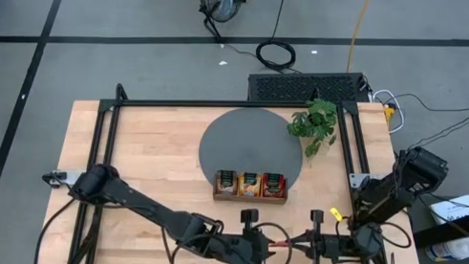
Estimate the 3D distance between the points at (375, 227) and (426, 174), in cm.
16.8
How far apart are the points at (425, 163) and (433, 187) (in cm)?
5.7
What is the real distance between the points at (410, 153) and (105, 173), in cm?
68.9
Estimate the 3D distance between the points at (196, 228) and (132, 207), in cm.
14.2
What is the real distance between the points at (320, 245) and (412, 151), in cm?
31.8
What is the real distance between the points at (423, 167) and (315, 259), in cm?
33.7
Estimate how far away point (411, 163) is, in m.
0.670
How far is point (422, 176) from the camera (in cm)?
67.9
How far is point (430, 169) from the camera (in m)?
0.656
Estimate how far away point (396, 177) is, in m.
0.700
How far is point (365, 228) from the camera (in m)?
0.726
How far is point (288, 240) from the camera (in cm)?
78.6
